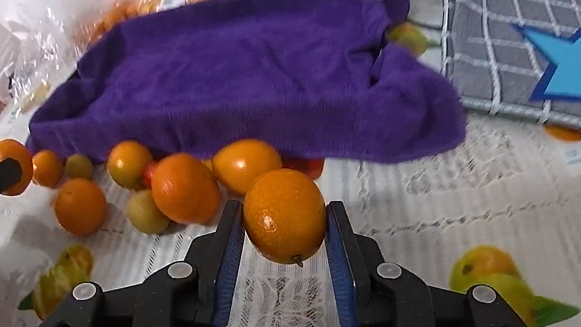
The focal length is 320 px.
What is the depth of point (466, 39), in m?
0.231
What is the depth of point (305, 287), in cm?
14.0
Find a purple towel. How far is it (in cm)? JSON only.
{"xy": [296, 69], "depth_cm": 26.3}
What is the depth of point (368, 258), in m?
0.081
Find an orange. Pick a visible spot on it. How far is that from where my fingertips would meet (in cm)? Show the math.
Where the fingertips would meet: pixel (287, 216), depth ≈ 12.9 cm
Orange: pixel (285, 221), depth ≈ 9.8 cm
Forward = object depth - fingertip depth = 9.8 - 12.9 = -3.1 cm
Right of the fingertips ≈ -0.1 cm
Down from the fingertips ≈ -0.7 cm
Straight-line distance = √(forward² + right² + down²) = √((-3.1)² + (-0.1)² + (-0.7)²) = 3.2 cm
